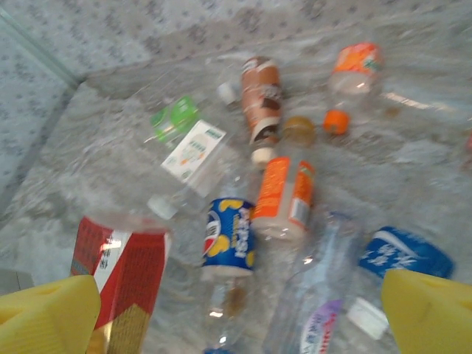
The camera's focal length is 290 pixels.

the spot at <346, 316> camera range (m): 0.281
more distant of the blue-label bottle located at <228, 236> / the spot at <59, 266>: spot at <59, 266>
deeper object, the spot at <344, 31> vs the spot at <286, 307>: spot at <344, 31>
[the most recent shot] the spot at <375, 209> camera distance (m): 0.318
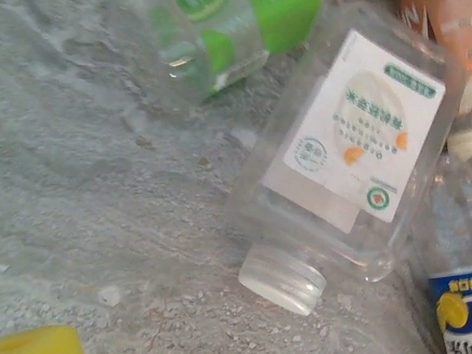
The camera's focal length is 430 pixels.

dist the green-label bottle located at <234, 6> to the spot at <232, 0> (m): 0.003
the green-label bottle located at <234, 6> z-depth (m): 0.209
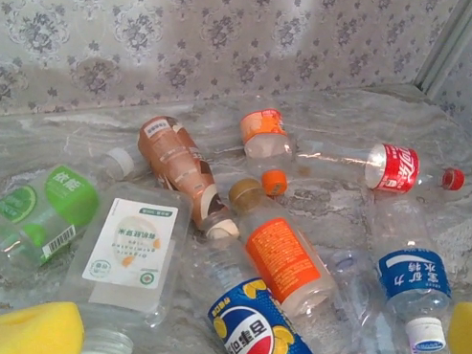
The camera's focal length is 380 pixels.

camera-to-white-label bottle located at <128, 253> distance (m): 0.325
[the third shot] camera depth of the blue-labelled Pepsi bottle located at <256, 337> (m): 0.282
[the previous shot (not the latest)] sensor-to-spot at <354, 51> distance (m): 0.217
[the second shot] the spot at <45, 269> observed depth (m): 0.216
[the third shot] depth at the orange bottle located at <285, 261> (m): 0.335
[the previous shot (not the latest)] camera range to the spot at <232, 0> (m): 0.209
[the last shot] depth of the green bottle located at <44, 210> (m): 0.336
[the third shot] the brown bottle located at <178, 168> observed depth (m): 0.405
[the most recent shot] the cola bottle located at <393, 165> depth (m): 0.467
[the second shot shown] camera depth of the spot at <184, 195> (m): 0.237
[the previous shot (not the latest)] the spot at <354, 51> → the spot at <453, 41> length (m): 0.076
